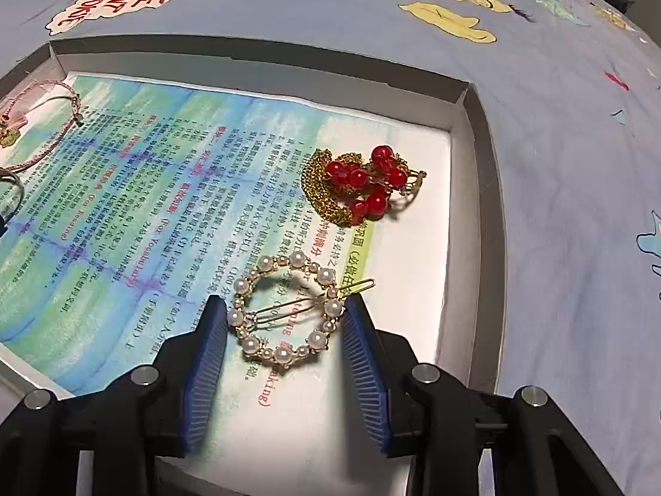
gripper aperture needed for the round pearl hair clip seen at 255,347?
A) 3.8 cm
B) 2.2 cm
A
Quick one: depth of the round pearl hair clip seen at 255,347?
A) 2.5 cm
B) 1.2 cm
C) 11.4 cm
D) 5.4 cm
C
